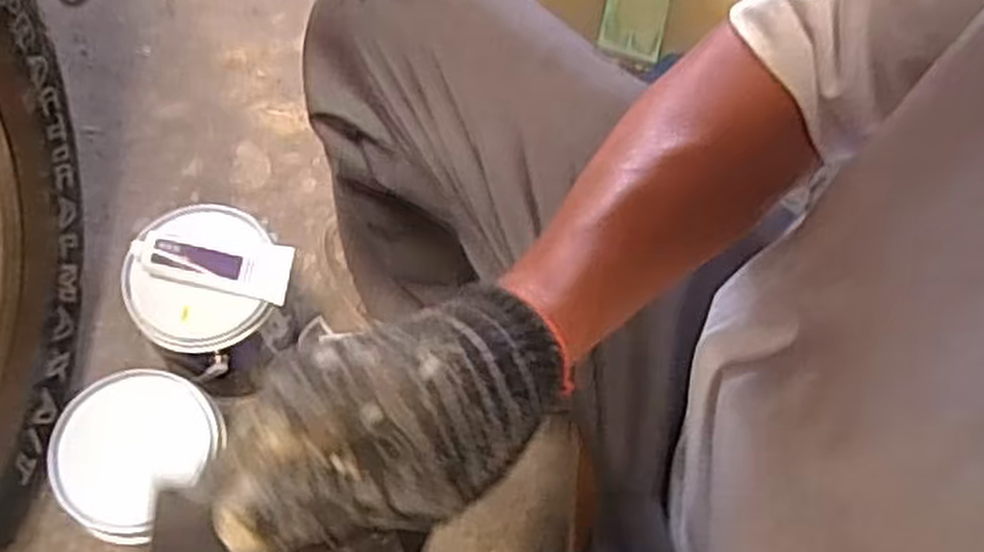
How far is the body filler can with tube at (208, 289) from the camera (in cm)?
87.3
